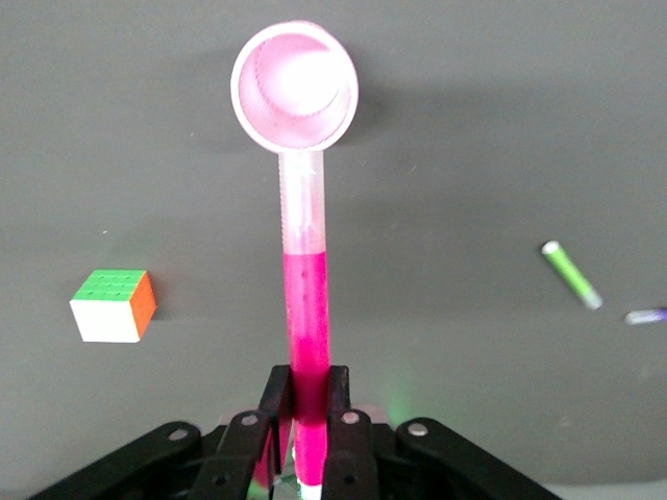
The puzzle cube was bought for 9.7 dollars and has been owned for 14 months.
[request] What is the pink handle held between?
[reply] The black gripper's fingers
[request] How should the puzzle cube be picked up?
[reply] Grip it evenly on two opposite sides so that its layers don't twist.
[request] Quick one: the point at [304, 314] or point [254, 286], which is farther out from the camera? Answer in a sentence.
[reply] Between point [254, 286] and the point at [304, 314], the more distant from the lens is point [254, 286].
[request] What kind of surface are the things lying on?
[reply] A plain grey surface
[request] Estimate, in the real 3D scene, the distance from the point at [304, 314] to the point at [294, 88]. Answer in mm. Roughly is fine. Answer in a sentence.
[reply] The point at [304, 314] and the point at [294, 88] are 292 millimeters apart.
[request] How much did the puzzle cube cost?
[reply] The puzzle cube cost 9.7 dollars.
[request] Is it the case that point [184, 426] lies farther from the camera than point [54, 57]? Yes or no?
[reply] No.
